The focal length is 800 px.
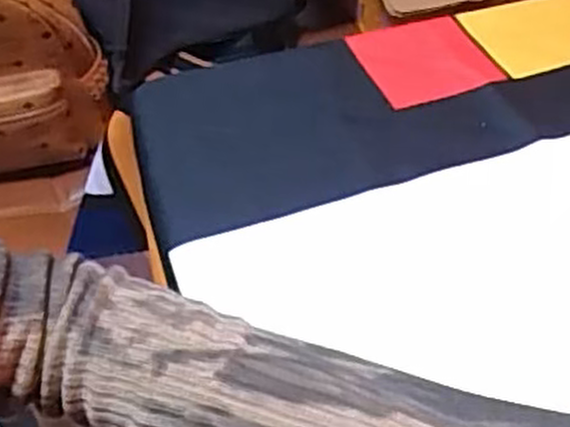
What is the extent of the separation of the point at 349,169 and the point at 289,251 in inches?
2.44

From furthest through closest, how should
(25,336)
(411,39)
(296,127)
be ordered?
(411,39), (296,127), (25,336)

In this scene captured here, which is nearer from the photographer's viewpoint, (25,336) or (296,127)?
(25,336)

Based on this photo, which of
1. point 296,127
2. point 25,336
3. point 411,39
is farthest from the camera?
point 411,39

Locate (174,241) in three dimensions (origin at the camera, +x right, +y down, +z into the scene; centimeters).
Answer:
(-5.9, 1.5, 44.9)

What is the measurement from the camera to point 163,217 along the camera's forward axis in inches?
18.40

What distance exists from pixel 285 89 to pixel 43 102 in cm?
44.0

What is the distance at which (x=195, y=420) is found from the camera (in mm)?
325

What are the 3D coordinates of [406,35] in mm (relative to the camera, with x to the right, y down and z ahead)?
(92, -134, 597)

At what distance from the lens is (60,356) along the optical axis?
0.349 metres

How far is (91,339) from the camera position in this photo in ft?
1.141

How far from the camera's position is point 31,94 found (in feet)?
2.965

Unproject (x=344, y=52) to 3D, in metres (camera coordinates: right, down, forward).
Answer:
(0.044, -0.117, 0.581)

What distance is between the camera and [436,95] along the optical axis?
53.5cm

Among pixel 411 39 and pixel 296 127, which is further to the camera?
pixel 411 39

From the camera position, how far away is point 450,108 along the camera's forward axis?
20.56 inches

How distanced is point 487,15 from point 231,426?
1.347 ft

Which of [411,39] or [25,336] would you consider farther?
[411,39]

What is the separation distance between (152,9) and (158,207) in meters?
0.761

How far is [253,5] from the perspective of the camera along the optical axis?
116.3 centimetres

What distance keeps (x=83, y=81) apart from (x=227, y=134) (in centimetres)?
49.3

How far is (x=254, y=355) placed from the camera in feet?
1.096

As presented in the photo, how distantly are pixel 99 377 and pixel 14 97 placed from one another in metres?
0.629
